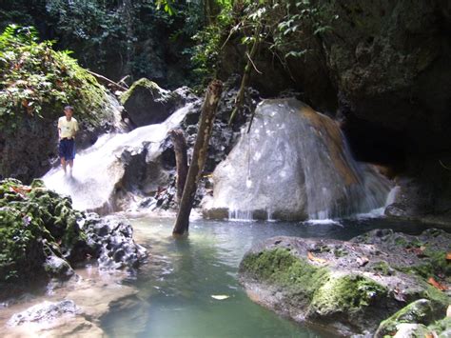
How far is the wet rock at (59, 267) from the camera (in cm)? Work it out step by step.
Opposite edges: (47, 257), (69, 278)
Actual span: about 32.0 cm
Apparent span = sqrt((69 - 47)^2 + (278 - 257)^2) = 30 px
Focal length: about 410 px
Depth = focal length * actual span / apparent span = 410 * 32.0 / 30 = 437.3 cm
